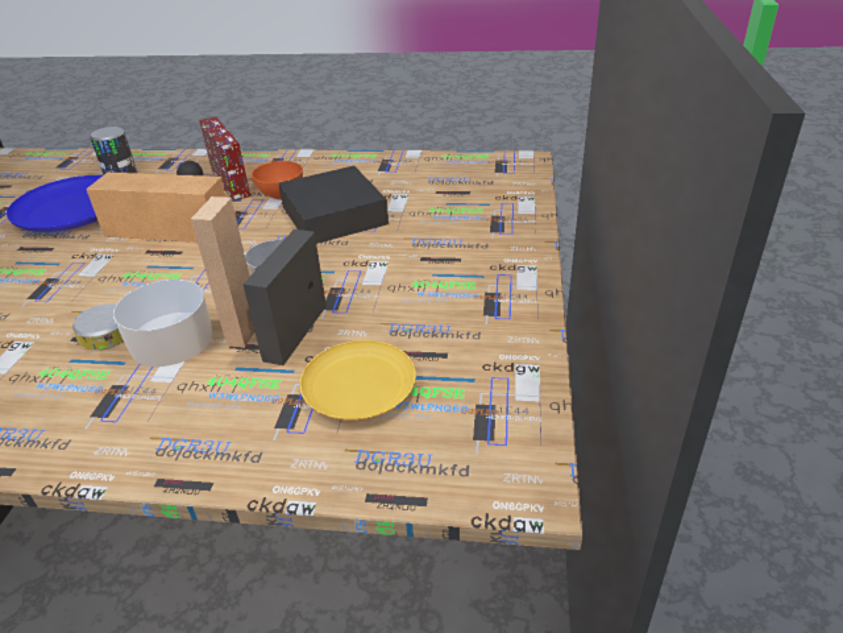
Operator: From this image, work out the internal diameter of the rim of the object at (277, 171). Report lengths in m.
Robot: approx. 0.10 metres
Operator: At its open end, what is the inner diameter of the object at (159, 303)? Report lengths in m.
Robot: approx. 0.13 metres
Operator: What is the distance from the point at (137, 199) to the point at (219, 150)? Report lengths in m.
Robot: approx. 0.21 metres
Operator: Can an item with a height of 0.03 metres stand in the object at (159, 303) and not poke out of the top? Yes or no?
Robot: yes
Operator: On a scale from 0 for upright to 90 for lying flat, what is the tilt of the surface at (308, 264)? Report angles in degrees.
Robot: approx. 0°
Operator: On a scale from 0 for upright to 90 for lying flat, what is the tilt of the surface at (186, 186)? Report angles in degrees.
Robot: approx. 89°
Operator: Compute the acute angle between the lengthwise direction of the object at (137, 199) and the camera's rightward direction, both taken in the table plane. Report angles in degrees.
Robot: approx. 10°
